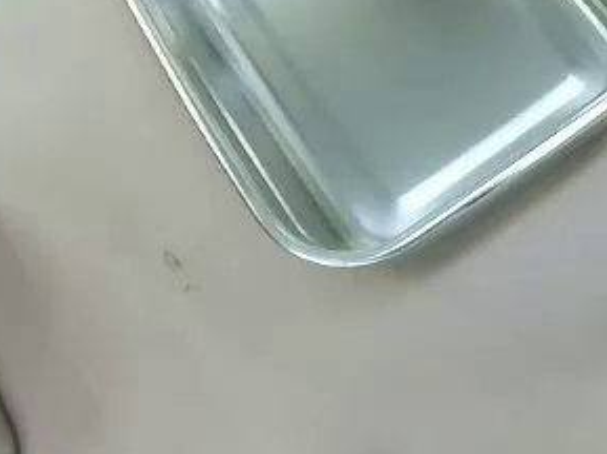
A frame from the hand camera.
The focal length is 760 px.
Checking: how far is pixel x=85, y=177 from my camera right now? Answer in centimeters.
about 29.3 cm
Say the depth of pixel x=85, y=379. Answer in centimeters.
about 27.9 cm
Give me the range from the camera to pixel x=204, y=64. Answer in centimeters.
about 24.6 cm
